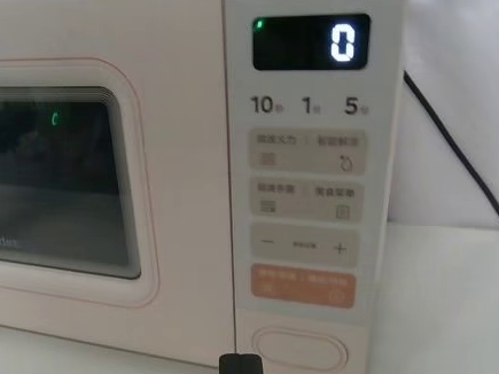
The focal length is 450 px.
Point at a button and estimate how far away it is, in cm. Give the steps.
Location: (299, 348)
Edges: (252, 341), (348, 358)
Size in pixels = √((348 − 252)² + (358 − 341)²) = 97 px
Real size ≈ 5.9 cm
Distance from the camera = focal length × real size / size in pixels = 450 × 5.9 / 97 = 27.4 cm
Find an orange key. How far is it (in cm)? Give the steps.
Location: (302, 286)
Edges: (251, 279), (355, 292)
Size in pixels = √((355 − 251)² + (292 − 279)²) = 105 px
Real size ≈ 5.9 cm
Distance from the camera = focal length × real size / size in pixels = 450 × 5.9 / 105 = 25.3 cm
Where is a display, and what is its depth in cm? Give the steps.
Location: (311, 43)
Edges: (252, 42), (368, 42)
Size in pixels = 368 − 252 = 116 px
Real size ≈ 5.3 cm
Distance from the camera = focal length × real size / size in pixels = 450 × 5.3 / 116 = 20.6 cm
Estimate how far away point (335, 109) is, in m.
0.215
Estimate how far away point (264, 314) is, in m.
0.275
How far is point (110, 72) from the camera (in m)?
0.242
